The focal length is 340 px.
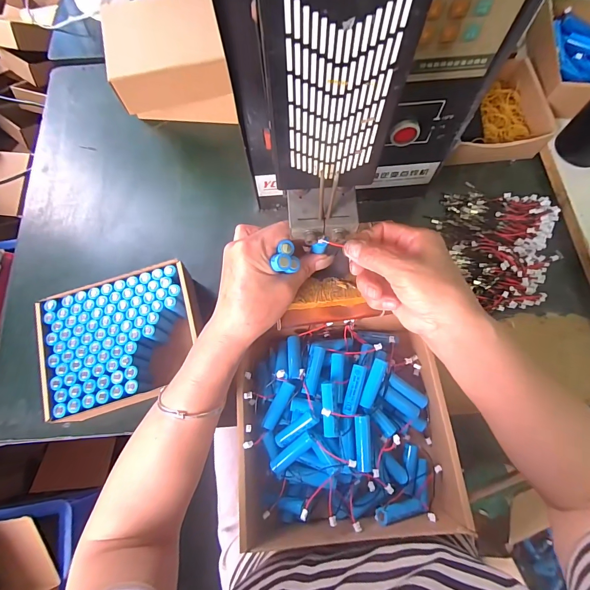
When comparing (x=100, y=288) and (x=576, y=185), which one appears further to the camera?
(x=576, y=185)

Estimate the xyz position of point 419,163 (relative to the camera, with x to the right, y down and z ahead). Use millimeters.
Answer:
(149, -157, 408)

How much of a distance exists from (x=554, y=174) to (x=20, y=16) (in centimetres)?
152.0

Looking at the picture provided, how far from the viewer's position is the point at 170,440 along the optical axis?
288 millimetres

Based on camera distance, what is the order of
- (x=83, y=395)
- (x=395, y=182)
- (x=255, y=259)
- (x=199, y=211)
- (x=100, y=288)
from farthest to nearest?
(x=199, y=211) > (x=395, y=182) > (x=100, y=288) > (x=83, y=395) > (x=255, y=259)

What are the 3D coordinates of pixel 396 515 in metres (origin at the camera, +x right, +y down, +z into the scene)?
(0.095, 0.207, 0.320)

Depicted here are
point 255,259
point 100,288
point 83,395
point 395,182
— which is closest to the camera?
point 255,259

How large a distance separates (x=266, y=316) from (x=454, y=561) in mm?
240

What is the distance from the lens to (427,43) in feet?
0.88

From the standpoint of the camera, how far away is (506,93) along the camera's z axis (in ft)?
1.61

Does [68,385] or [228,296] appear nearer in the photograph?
[228,296]

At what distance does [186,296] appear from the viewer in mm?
378

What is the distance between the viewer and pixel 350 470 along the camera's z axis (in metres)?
0.31

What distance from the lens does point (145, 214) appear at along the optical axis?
478 millimetres

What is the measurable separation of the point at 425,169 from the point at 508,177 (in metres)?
0.16

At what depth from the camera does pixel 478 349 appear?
257mm

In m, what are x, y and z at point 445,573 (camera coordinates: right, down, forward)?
(0.111, 0.205, 0.251)

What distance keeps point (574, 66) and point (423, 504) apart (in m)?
0.60

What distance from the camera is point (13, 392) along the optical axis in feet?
1.32

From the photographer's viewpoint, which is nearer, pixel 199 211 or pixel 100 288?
pixel 100 288

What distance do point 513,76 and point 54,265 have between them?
70.4 centimetres

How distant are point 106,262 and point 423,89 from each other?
1.398ft

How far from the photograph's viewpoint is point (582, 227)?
419mm
